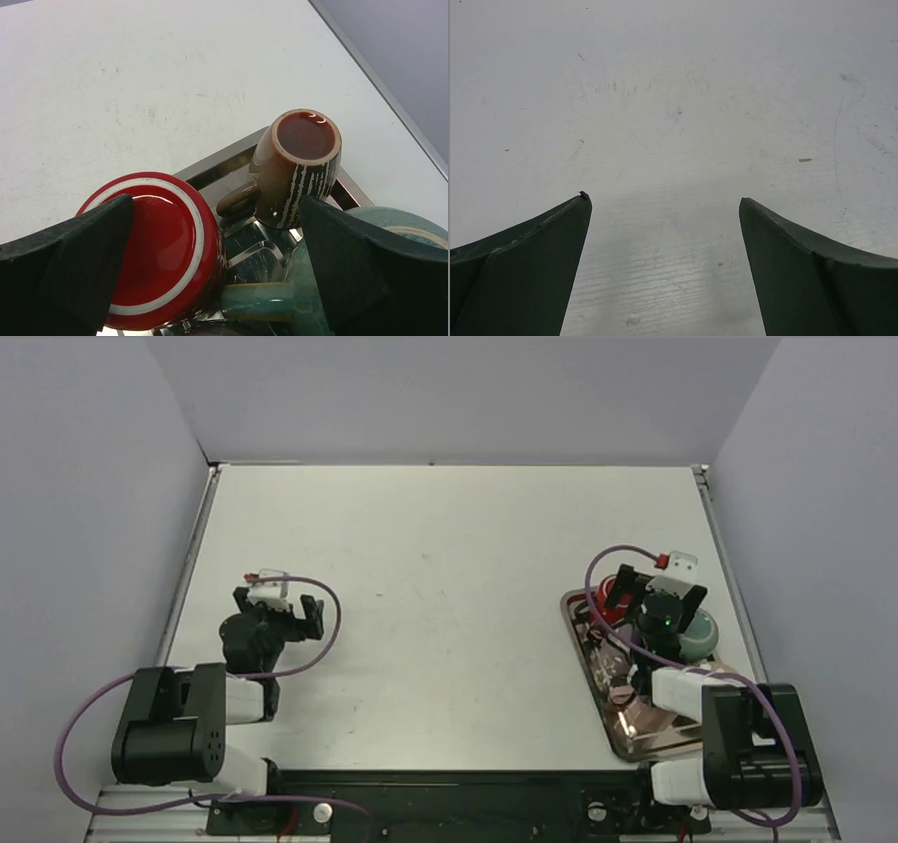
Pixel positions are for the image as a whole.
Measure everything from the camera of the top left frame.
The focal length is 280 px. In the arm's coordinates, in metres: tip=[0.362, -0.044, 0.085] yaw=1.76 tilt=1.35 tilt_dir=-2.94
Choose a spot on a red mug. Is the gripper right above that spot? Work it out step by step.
Red mug: pixel (157, 252)
Going straight down, the gripper lands at: (222, 237)
Offset right in the image: about -0.028 m
Offset up in the image: about -0.028 m
Image right, in the arm's axes = (cos(yaw), sin(yaw)) = (cos(1.76), sin(1.76)) = (-0.188, 0.982)
Image up, in the arm's axes = (-sin(yaw), cos(yaw)) = (-0.982, -0.188)
Move = offset right * image right + offset up * image up = -0.028 * (-0.188, 0.982) + (-0.028) * (-0.982, -0.188) = (0.033, -0.022) m
Goal = tip + move = (0.362, -0.044) + (0.033, -0.022) = (0.395, -0.066) m
Distance to move = sqrt(0.033^2 + (-0.022)^2) = 0.040 m
Lined up (within 0.02 m)? 0.040 >= 0.02, so no
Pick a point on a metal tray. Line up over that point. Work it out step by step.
Metal tray: pixel (213, 165)
Going straight down, the gripper lands at: (222, 237)
Offset right in the image: about -0.008 m
Offset up in the image: about 0.062 m
Image right, in the arm's axes = (cos(yaw), sin(yaw)) = (cos(1.76), sin(1.76)) = (-0.188, 0.982)
Image up, in the arm's axes = (-sin(yaw), cos(yaw)) = (-0.982, -0.188)
Move = offset right * image right + offset up * image up = -0.008 * (-0.188, 0.982) + 0.062 * (-0.982, -0.188) = (-0.059, -0.020) m
Goal = tip + move = (0.362, -0.044) + (-0.059, -0.020) = (0.303, -0.064) m
Distance to move = sqrt((-0.059)^2 + (-0.020)^2) = 0.062 m
Already lined up (within 0.02 m)? 0.062 >= 0.02, so no
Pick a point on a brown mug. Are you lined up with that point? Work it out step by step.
Brown mug: pixel (298, 168)
Going straight down, the gripper lands at: (222, 237)
Offset right in the image: about 0.046 m
Offset up in the image: about 0.020 m
Image right, in the arm's axes = (cos(yaw), sin(yaw)) = (cos(1.76), sin(1.76)) = (-0.188, 0.982)
Image up, in the arm's axes = (-sin(yaw), cos(yaw)) = (-0.982, -0.188)
Move = offset right * image right + offset up * image up = 0.046 * (-0.188, 0.982) + 0.020 * (-0.982, -0.188) = (-0.028, 0.041) m
Goal = tip + move = (0.362, -0.044) + (-0.028, 0.041) = (0.334, -0.003) m
Distance to move = sqrt((-0.028)^2 + 0.041^2) = 0.050 m
Lined up (within 0.02 m)? 0.050 >= 0.02, so no
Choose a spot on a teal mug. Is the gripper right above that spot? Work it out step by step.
Teal mug: pixel (402, 227)
Going straight down, the gripper lands at: (222, 237)
Offset right in the image: about 0.097 m
Offset up in the image: about -0.015 m (as if seen from straight overhead; perspective puts the point's pixel above the landing spot)
Image right, in the arm's axes = (cos(yaw), sin(yaw)) = (cos(1.76), sin(1.76)) = (-0.188, 0.982)
Image up, in the arm's axes = (-sin(yaw), cos(yaw)) = (-0.982, -0.188)
Move = offset right * image right + offset up * image up = 0.097 * (-0.188, 0.982) + (-0.015) * (-0.982, -0.188) = (-0.004, 0.098) m
Goal = tip + move = (0.362, -0.044) + (-0.004, 0.098) = (0.358, 0.054) m
Distance to move = sqrt((-0.004)^2 + 0.098^2) = 0.098 m
Lined up (within 0.02 m)? 0.098 >= 0.02, so no
